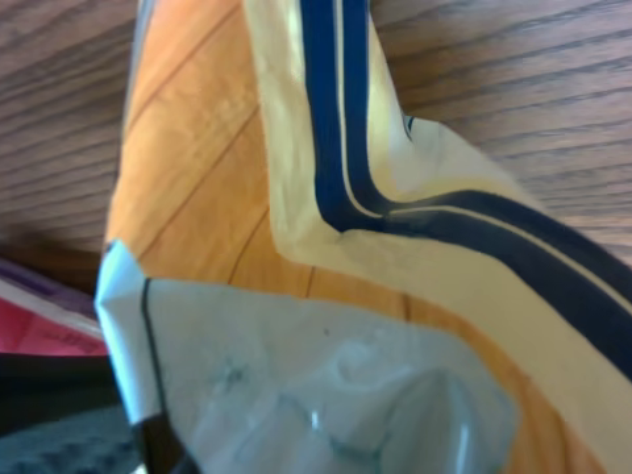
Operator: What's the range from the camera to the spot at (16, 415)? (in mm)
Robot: 98
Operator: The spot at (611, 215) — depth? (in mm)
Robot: 155
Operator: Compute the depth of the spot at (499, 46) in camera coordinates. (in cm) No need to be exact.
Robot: 14
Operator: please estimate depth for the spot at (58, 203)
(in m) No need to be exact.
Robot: 0.23
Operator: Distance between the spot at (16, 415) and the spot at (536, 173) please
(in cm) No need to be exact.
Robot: 17
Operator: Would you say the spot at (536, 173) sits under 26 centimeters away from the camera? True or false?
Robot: True.
